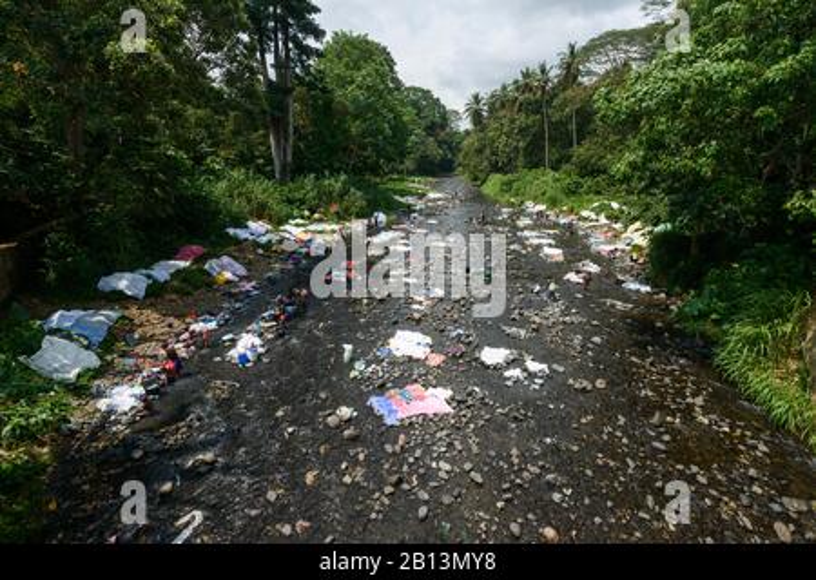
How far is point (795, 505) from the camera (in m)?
3.96
